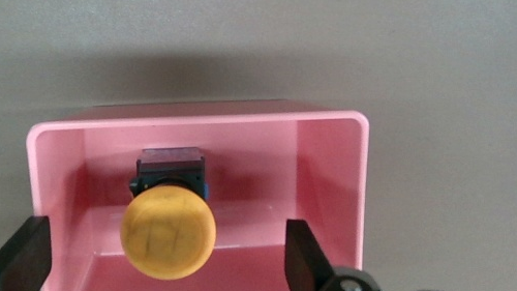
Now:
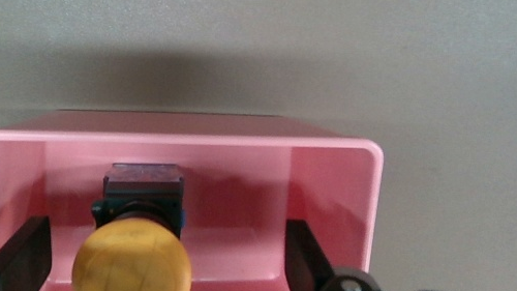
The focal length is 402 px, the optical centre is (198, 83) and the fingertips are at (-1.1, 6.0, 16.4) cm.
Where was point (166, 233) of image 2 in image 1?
[193, 195]
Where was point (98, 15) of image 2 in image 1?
[122, 23]
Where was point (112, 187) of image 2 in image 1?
[144, 167]
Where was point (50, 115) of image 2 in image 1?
[88, 110]
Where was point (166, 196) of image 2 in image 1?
[191, 171]
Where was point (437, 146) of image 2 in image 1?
[429, 117]
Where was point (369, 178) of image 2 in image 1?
[358, 146]
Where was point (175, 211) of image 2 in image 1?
[198, 183]
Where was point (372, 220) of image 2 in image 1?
[364, 183]
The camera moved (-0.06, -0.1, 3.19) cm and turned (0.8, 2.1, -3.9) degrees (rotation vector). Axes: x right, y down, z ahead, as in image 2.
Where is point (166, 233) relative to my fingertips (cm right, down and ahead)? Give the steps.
Same point in image 1: (193, 195)
Lens distortion: small
With the camera's turn undone = (193, 195) rotated by (-0.8, -2.1, 3.9) degrees = (170, 200)
Disparity in y = 200 - 233 = -33 px
Pixels from centre = 200 - 83 = 117 px
Depth = (focal length × move down - pixels from centre × move ahead) / disparity = (402 × (-0.1) - 117 × 3.19) / (-33) = (-40.2 - 373.23) / (-33) = -413.43 / (-33) = 12.5 cm
Right of the camera = (x - centre x) × depth / focal length = (166 - 198) × 12.5 / 402 = -1.0 cm
Down from the camera = (y - centre y) × depth / focal length = (233 - 83) × 12.5 / 402 = 4.7 cm
Offset = (right, down, depth) - fingertips = (-1.0, 4.7, 12.5) - (-1.1, 6.0, 16.4) = (0.1, -1.3, -3.9) cm
Between the fingers? maybe
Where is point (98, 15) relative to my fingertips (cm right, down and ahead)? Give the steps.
Same point in image 1: (122, 23)
Lens distortion: small
With the camera's turn undone = (122, 23) rotated by (-0.8, -2.1, 3.9) degrees = (111, 23)
Disparity in x = 111 - 98 = 13 px
Pixels from centre = 111 - 198 = -87 px
Depth = (focal length × move right - pixels from centre × move ahead) / disparity = (402 × (-0.06) - (-87) × 3.19) / 13 = (-24.12 - (-277.53)) / 13 = 253.41 / 13 = 19.5 cm
Right of the camera = (x - centre x) × depth / focal length = (98 - 198) × 19.5 / 402 = -4.9 cm
Down from the camera = (y - centre y) × depth / focal length = (15 - 83) × 19.5 / 402 = -3.3 cm
Offset = (right, down, depth) - fingertips = (-4.9, -3.3, 19.5) - (-1.1, 6.0, 16.4) = (-3.8, -9.3, 3.1) cm
Between the fingers? no
